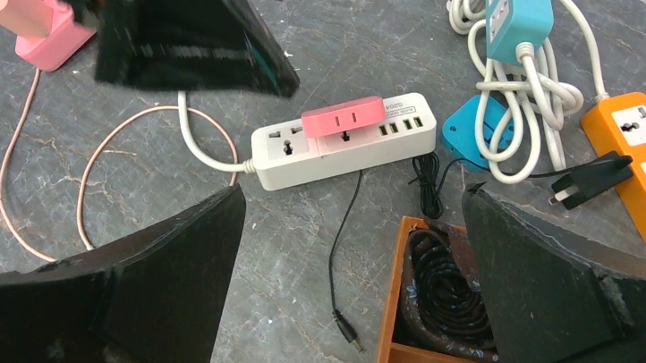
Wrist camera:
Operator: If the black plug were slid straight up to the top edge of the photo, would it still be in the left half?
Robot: no
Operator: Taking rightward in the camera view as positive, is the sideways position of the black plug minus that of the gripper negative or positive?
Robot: positive
